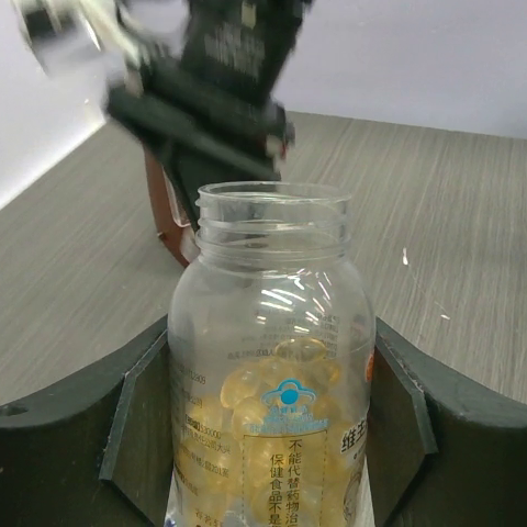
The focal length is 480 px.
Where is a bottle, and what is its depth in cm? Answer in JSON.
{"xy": [269, 315], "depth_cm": 9.7}
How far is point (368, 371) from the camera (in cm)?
11.1
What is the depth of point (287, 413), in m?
0.097
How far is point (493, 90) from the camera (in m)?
0.677
